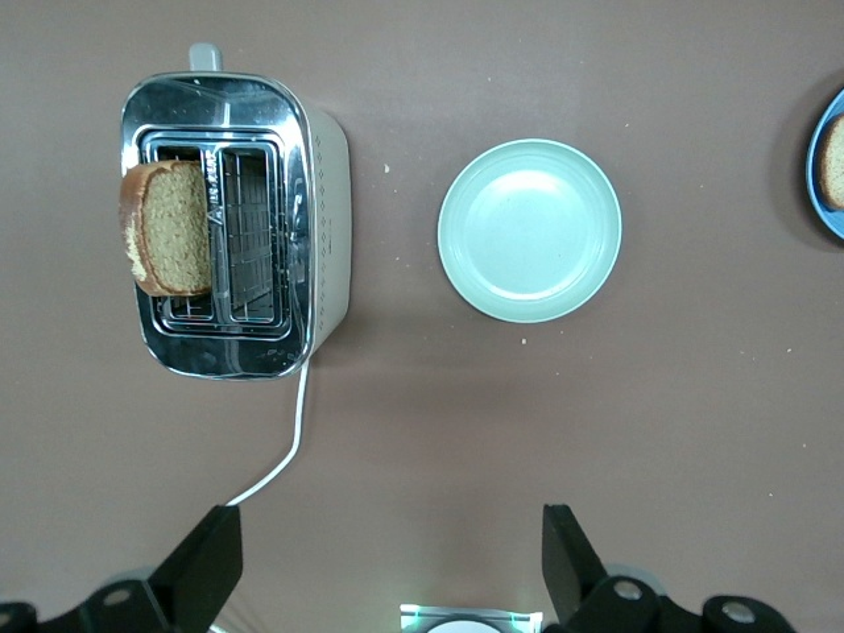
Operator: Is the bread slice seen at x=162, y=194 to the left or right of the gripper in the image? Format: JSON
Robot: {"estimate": "left"}
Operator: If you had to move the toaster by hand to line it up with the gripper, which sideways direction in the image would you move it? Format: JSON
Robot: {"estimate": "right"}
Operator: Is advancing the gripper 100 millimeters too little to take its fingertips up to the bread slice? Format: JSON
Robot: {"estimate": true}
